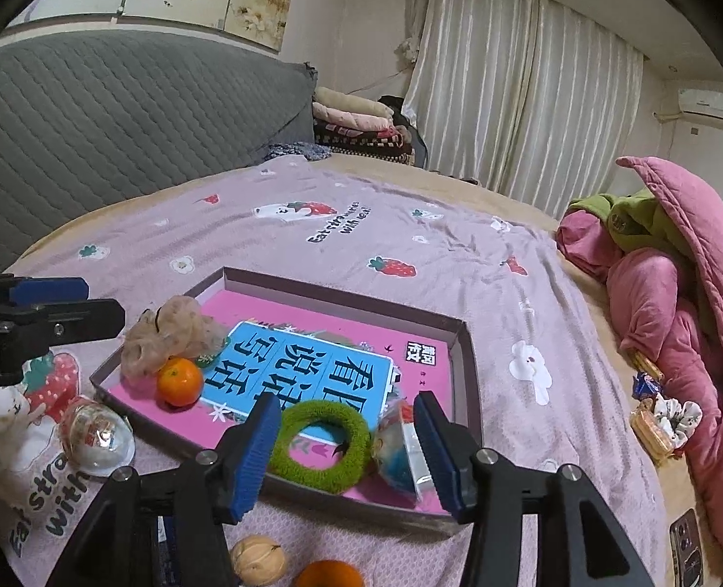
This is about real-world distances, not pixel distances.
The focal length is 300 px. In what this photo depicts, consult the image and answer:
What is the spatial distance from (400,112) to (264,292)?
2.466 m

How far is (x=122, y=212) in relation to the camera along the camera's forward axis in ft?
1.734

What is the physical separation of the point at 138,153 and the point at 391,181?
0.885m

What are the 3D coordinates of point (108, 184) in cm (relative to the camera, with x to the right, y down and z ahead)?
(-65.3, -30.8, 54.3)

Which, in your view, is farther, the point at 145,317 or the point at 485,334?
the point at 485,334

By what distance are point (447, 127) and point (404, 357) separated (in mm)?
2611

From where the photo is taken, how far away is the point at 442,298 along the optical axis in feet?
1.398

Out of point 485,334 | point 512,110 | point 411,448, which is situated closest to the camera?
point 411,448

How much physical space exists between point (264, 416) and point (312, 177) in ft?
2.893

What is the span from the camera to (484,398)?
0.263m

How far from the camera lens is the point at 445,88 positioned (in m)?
2.092

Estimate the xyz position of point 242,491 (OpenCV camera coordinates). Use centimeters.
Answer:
(-3.2, 5.3, 6.4)

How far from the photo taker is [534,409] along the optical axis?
0.840ft

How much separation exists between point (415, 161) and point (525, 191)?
104.2 cm

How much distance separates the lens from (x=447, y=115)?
2228 mm

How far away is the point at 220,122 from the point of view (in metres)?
0.920

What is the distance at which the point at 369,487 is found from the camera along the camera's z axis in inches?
6.57

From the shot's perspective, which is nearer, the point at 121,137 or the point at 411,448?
the point at 411,448

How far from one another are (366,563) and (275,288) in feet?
0.991

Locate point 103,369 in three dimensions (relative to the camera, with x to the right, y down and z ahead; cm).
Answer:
(-21.5, 5.8, 17.7)

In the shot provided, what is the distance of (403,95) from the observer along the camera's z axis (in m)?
2.247

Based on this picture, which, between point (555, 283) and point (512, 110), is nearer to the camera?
point (555, 283)

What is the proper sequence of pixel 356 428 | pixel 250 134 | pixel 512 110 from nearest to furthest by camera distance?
pixel 356 428, pixel 250 134, pixel 512 110
